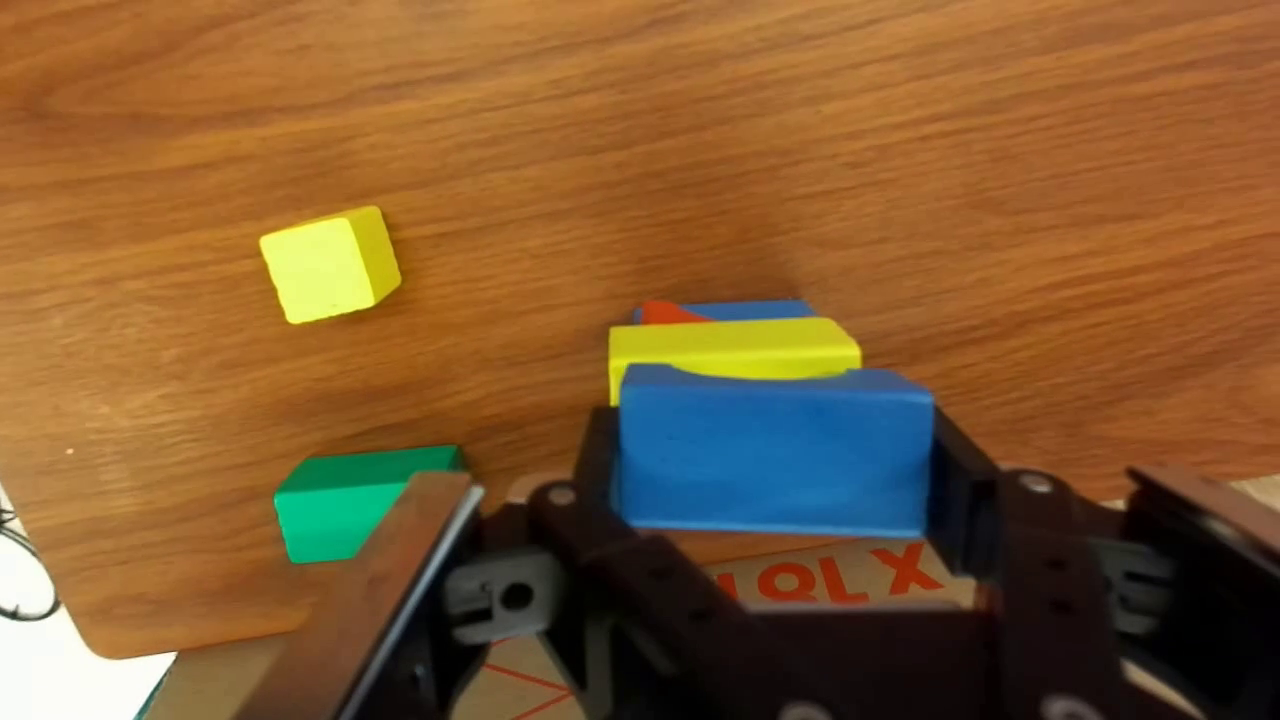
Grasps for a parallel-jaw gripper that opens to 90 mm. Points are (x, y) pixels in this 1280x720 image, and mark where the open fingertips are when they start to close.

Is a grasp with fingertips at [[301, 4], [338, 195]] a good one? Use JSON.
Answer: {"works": false, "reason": "finger_hits_object"}

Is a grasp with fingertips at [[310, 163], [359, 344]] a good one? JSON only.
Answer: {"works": true}

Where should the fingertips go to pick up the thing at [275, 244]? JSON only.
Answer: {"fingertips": [[324, 184], [380, 321]]}

